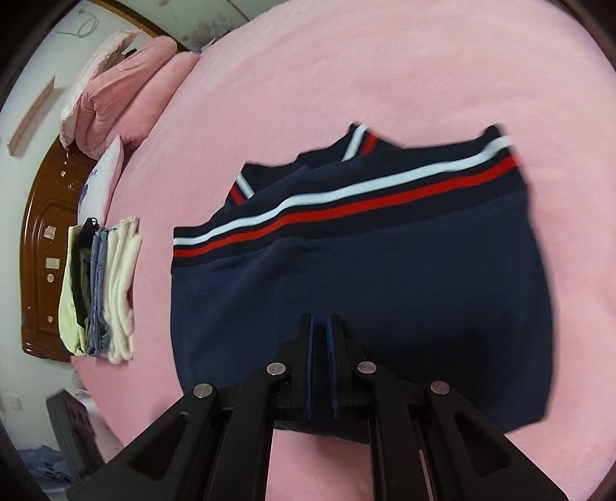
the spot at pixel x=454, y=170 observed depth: 12.7 centimetres
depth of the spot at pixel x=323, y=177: 16.7 centimetres
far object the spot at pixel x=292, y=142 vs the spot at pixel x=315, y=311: the spot at pixel x=292, y=142
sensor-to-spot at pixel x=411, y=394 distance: 7.0 centimetres
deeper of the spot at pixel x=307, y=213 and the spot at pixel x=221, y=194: the spot at pixel x=221, y=194
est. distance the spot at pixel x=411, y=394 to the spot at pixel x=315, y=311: 8.6 centimetres
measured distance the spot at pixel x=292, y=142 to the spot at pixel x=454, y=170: 15.8 centimetres
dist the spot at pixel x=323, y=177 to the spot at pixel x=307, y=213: 3.1 centimetres
